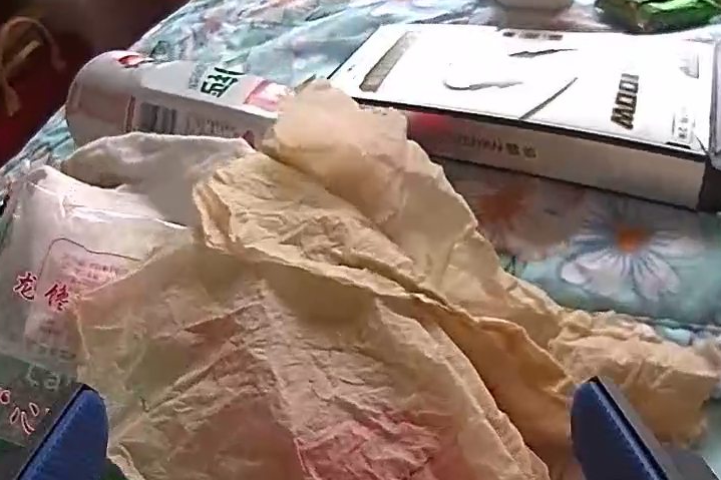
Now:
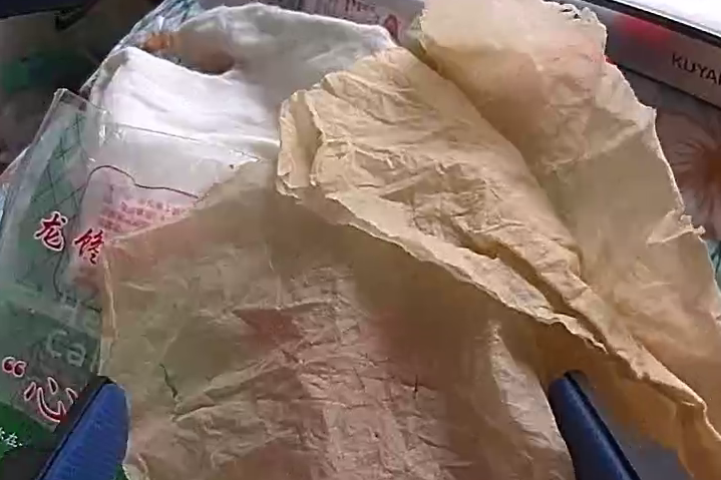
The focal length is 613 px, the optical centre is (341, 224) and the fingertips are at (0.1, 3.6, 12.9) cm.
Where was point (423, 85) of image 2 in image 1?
[283, 174]
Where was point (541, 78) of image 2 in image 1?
[365, 160]
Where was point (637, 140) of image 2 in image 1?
[436, 186]
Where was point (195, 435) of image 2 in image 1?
[168, 417]
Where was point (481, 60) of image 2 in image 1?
[321, 153]
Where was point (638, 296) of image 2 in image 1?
[456, 287]
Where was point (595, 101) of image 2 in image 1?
[404, 168]
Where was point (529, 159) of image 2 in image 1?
[366, 214]
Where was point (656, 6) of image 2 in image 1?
[440, 103]
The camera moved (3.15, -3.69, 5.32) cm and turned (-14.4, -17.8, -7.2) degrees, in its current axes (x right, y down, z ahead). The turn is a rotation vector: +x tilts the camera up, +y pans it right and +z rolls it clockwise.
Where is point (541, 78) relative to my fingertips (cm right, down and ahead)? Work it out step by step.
In image 1: (365, 160)
Lens distortion: too large to triangulate
Depth by eye ≈ 12.8 cm
Right of the camera ≈ 4.4 cm
Down from the camera ≈ -3.2 cm
Offset = (right, down, depth) − fingertips = (4.4, -3.2, 12.8) − (0.1, 3.6, 12.9) = (4.3, -6.8, -0.1) cm
Between the fingers? no
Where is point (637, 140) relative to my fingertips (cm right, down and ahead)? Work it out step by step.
In image 1: (436, 186)
Lens distortion: noticeable, but triangulation still works here
Without the rotation = (436, 186) rotated by (14.4, 17.8, 7.2) degrees = (675, 39)
Disparity in y = 39 − 140 = -101 px
Pixels from centre = 39 − 224 = -185 px
Depth = (focal length × move down − pixels from centre × move ahead) / disparity = (613 × (-3.69) − (-185) × 5.32) / (-101) = (-2261.97 − (-984.2)) / (-101) = -1277.77 / (-101) = 12.7 cm
Right of the camera ≈ 6.7 cm
Down from the camera ≈ -1.9 cm
Offset = (right, down, depth) − fingertips = (6.7, -1.9, 12.7) − (0.1, 3.6, 12.9) = (6.6, -5.5, -0.2) cm
Between the fingers? no
